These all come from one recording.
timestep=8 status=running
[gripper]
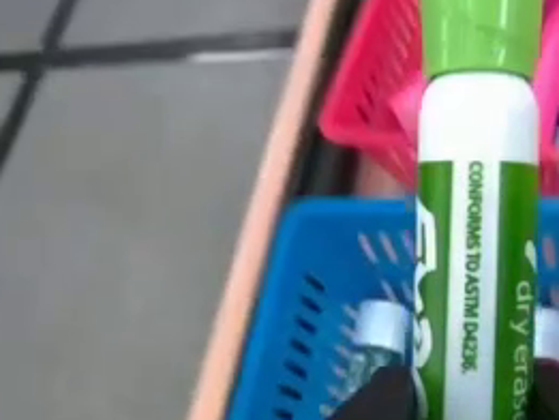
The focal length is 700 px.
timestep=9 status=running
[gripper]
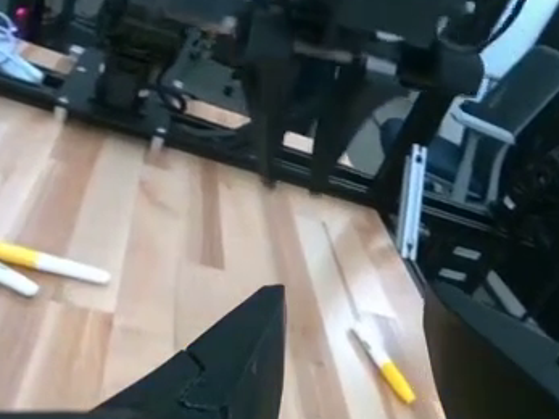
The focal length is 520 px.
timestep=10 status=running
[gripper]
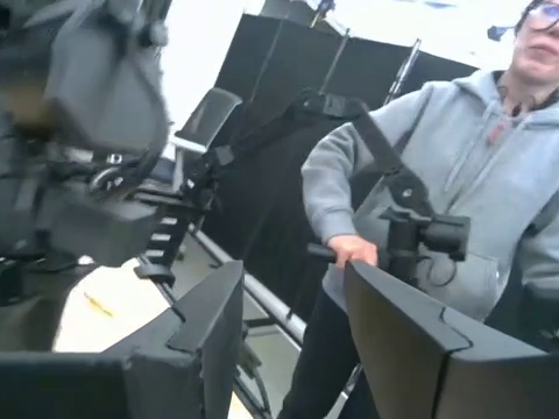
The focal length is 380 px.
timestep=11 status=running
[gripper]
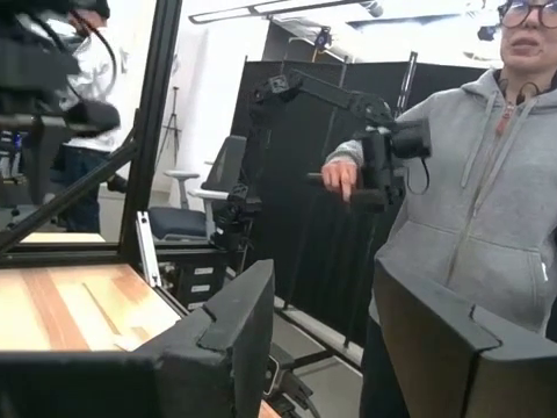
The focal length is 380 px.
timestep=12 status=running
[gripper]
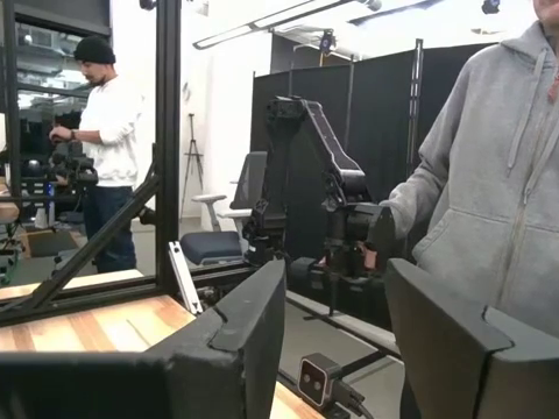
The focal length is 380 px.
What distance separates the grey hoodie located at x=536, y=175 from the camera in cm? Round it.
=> 50 cm.
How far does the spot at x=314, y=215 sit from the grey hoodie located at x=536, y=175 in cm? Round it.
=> 207 cm.
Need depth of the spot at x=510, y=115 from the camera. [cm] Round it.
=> 54 cm.
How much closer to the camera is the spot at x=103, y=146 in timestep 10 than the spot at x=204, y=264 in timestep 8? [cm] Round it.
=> 114 cm.
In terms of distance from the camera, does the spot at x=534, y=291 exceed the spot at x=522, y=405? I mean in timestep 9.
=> Yes.
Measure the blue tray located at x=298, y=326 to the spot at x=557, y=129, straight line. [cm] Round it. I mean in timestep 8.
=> 11 cm.
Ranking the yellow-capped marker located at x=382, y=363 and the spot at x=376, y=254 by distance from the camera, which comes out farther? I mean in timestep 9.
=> The spot at x=376, y=254.
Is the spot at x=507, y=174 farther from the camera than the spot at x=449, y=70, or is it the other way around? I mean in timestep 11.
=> The spot at x=449, y=70.
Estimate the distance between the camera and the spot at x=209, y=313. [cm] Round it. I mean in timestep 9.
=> 42 cm.
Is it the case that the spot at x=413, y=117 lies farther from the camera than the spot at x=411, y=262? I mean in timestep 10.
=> Yes.
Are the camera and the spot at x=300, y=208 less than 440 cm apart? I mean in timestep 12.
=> Yes.
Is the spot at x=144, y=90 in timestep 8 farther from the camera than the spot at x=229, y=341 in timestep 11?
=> Yes.
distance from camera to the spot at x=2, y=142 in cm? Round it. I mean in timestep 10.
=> 19 cm.
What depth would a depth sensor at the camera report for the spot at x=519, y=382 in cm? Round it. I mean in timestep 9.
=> 7 cm.
